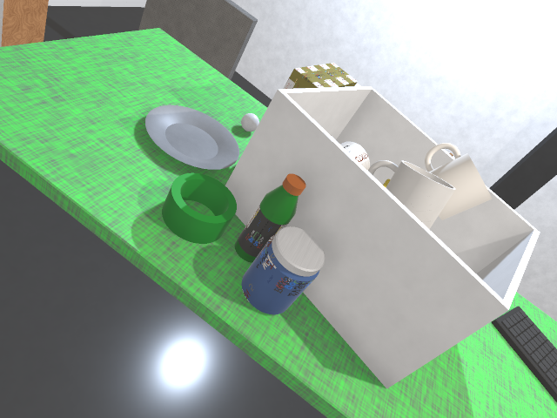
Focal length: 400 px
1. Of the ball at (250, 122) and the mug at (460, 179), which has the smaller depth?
the mug
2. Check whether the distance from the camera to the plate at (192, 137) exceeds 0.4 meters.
yep
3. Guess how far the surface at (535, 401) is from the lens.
0.717 meters
